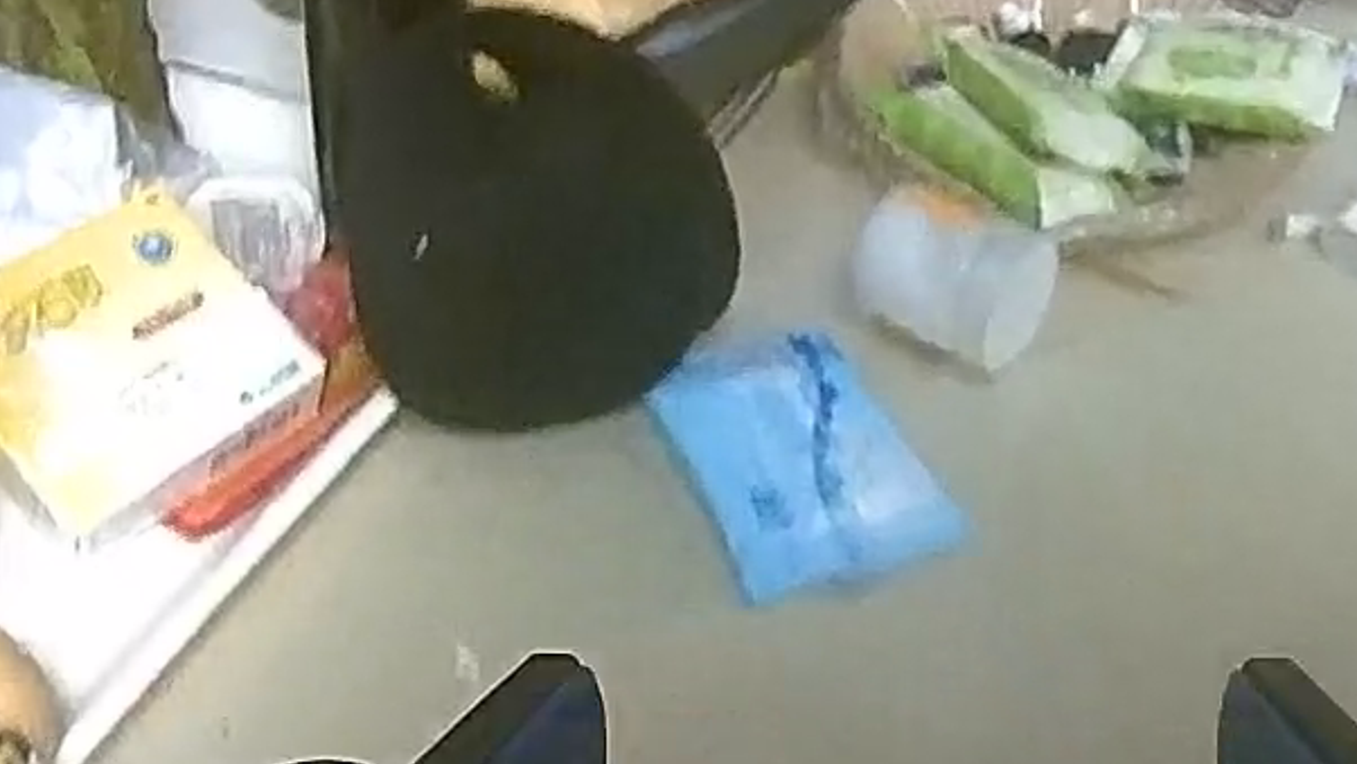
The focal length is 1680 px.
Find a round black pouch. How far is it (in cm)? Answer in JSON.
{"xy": [537, 226], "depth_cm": 52.3}
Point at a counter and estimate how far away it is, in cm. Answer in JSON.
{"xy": [1155, 519], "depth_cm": 57.7}
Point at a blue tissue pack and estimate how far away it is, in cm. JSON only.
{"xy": [805, 465], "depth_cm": 55.9}
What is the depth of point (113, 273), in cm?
52.8
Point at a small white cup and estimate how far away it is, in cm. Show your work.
Pixel: (959, 269)
Endpoints: (857, 233), (1043, 319)
Span in pixels = √((1043 - 857)² + (319 - 233)²) = 205 px
Real span ≈ 7.7 cm
Distance from the camera = focal length × real span / span in pixels = 1680 × 7.7 / 205 = 63.1 cm
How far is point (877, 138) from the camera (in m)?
0.724
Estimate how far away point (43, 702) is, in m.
0.407
